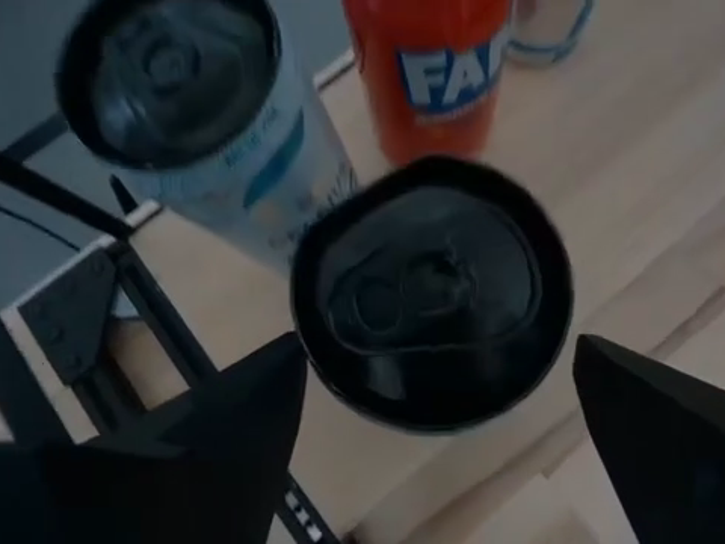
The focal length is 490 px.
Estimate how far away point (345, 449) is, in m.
0.237
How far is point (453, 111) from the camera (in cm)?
20.6
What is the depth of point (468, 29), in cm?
16.6
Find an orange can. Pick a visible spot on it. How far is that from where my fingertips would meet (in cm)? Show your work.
Where the fingertips would meet: at (454, 362), depth ≈ 11.0 cm
Orange can: at (428, 43), depth ≈ 16.7 cm
Ahead = object depth − fingertip depth = 16.7 − 11.0 = 5.7 cm
Right of the fingertips ≈ -0.4 cm
Down from the fingertips ≈ -9.9 cm
Straight-line distance = √(ahead² + right² + down²) = √(5.7² + (-0.4)² + (-9.9)²) = 11.4 cm
